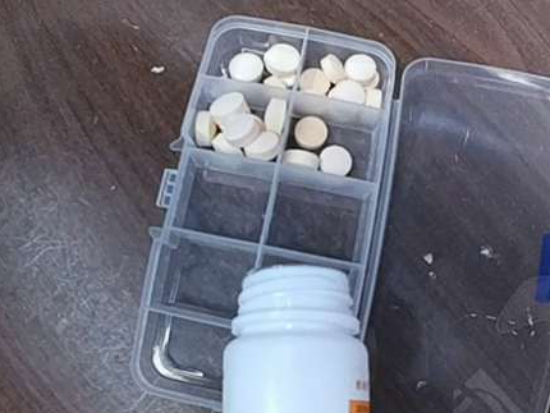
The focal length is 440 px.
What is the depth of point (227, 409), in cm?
8.5
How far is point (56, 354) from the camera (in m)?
0.138
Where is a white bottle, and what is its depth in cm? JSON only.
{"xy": [296, 361], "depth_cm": 8.1}
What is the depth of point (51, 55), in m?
0.150
